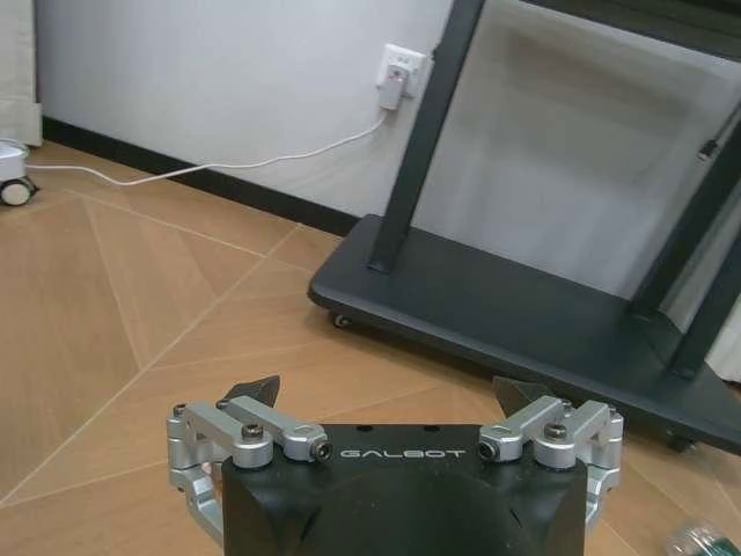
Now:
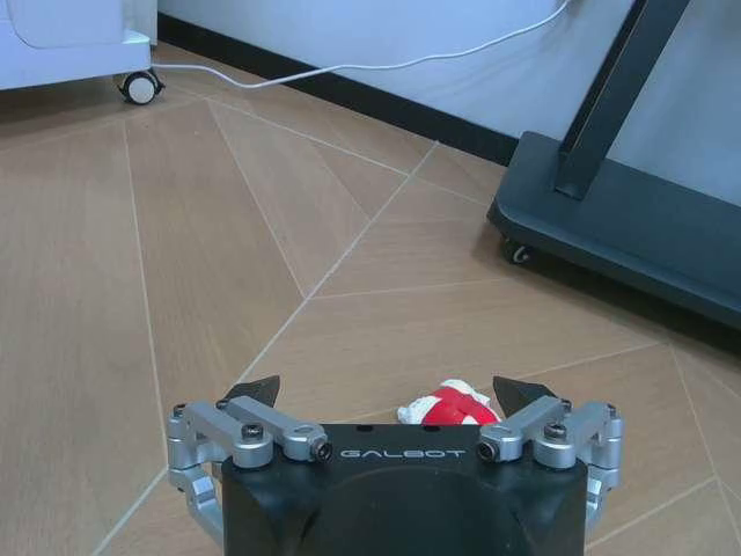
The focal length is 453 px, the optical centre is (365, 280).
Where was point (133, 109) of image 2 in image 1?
[8, 210]
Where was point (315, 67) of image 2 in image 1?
[193, 165]
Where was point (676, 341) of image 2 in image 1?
[464, 380]
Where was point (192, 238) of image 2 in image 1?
[46, 325]
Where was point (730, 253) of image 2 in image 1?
[504, 308]
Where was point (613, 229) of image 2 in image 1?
[408, 296]
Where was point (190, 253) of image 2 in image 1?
[41, 338]
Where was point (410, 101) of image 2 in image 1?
[274, 191]
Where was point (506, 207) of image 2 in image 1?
[319, 285]
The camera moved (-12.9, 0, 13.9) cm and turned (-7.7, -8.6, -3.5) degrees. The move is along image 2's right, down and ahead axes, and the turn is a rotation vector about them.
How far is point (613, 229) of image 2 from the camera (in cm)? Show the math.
Same point in image 1: (408, 296)
Lens distortion: small
With the camera's turn undone = (408, 296) rotated by (7.7, 8.6, 3.5) degrees = (479, 239)
Parallax in x = 479 - 613 = -134 px
Pixels from centre = 479 - 365 = 114 px
Depth = (focal length * move right - pixels from centre * move ahead) / parallax = (453 * (-12.9) - 114 * 13.9) / (-134) = (-5843.7 - 1584.6) / (-134) = -7428.3 / (-134) = 55.4 cm
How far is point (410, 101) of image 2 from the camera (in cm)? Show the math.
Same point in image 1: (274, 191)
Lens distortion: small
With the camera's turn undone = (274, 191) rotated by (7.7, 8.6, 3.5) degrees = (349, 124)
Parallax in x = 349 - 410 = -61 px
Pixels from centre = 349 - 365 = -16 px
Depth = (focal length * move right - pixels from centre * move ahead) / parallax = (453 * (-12.9) - (-16) * 13.9) / (-61) = (-5843.7 - (-222.4)) / (-61) = -5621.3 / (-61) = 92.2 cm
